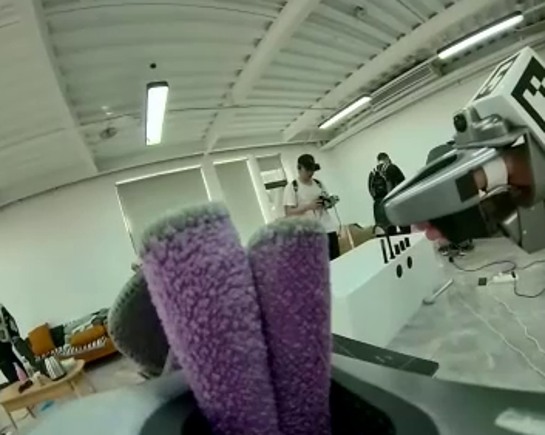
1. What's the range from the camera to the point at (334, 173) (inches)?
~217.9 inches
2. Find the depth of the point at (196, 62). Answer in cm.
~213.1 centimetres
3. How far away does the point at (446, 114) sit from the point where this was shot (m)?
~3.375 metres
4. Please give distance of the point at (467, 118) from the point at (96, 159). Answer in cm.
~424.1 centimetres
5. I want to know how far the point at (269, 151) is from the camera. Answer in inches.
~197.0 inches
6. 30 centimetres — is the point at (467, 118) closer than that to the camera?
Yes
